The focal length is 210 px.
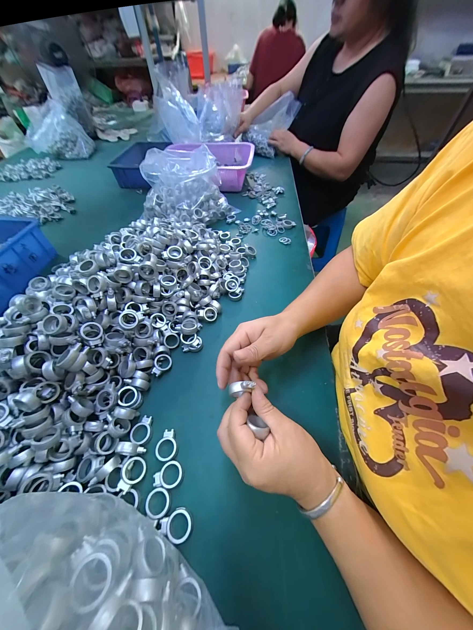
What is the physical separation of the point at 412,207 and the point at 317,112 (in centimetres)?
72.5

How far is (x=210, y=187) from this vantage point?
55.2cm

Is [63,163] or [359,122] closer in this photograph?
[359,122]

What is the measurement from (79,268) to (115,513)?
1.002 ft

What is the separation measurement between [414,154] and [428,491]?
9.420 ft

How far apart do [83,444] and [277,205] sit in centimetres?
66.6

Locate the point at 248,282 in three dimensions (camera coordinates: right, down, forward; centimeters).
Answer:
(2.4, -6.7, 43.7)

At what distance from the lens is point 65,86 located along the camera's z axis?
929mm

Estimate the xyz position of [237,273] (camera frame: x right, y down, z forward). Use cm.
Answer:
(0.2, -8.5, 43.3)

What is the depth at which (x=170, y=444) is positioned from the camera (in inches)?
10.36

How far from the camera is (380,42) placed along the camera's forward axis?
21.87 inches

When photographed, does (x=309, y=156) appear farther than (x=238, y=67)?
No

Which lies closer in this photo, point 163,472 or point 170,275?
point 163,472

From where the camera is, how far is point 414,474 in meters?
0.151

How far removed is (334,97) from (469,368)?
857 millimetres

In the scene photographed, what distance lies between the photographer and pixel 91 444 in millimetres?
264

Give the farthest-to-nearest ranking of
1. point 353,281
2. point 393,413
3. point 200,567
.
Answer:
1. point 353,281
2. point 200,567
3. point 393,413

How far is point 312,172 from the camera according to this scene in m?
0.747

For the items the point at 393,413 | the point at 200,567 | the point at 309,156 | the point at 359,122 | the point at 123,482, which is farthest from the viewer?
the point at 309,156

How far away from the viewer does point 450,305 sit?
0.156m

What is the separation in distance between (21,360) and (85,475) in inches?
6.11

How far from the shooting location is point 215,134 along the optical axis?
28.14 inches

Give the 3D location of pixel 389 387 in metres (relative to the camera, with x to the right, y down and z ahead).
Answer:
(0.137, 0.065, 0.189)
